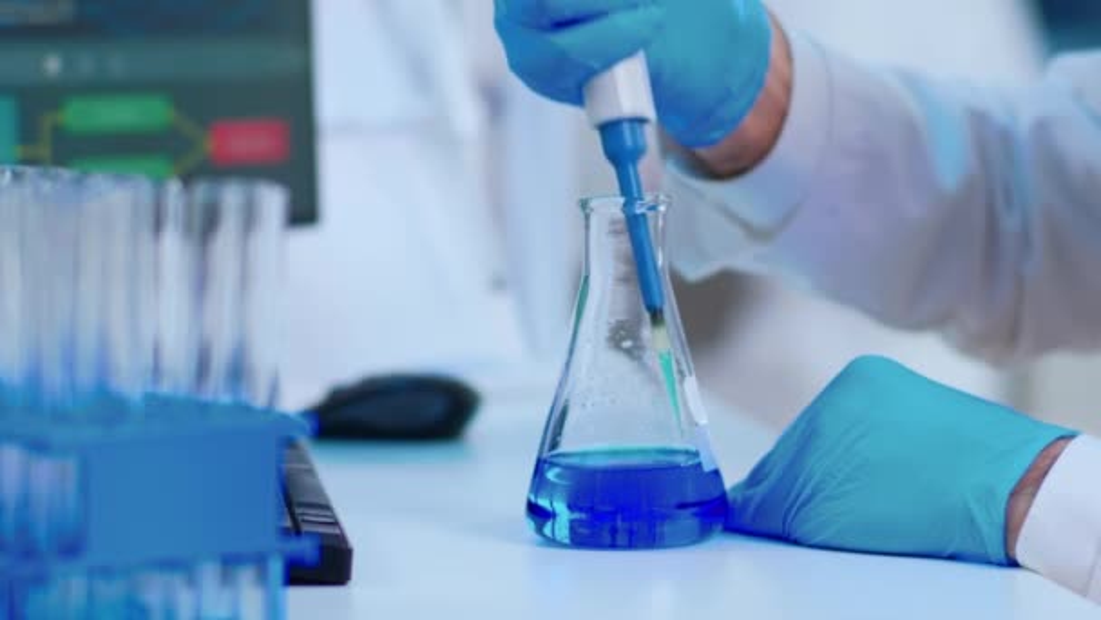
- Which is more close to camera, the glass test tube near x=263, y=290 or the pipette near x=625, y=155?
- The glass test tube.
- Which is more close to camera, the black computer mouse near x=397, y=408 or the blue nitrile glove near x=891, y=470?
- The blue nitrile glove.
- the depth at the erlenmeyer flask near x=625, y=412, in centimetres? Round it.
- 93 centimetres.
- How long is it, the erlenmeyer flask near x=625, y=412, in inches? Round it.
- 5 inches.
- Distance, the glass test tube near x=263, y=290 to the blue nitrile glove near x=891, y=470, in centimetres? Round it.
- 29 centimetres.
